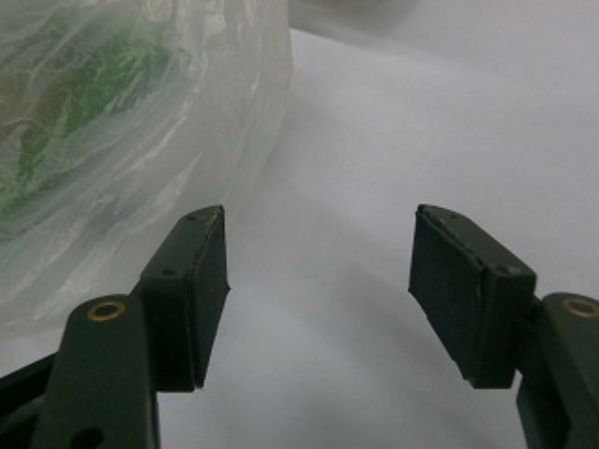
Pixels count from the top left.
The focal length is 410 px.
Q: What's the depth to the point at column 459, row 64?
A: 0.173 m
Q: What's the depth to the point at column 274, row 343?
A: 0.135 m
Q: What's the depth to the point at column 468, row 88?
A: 0.166 m
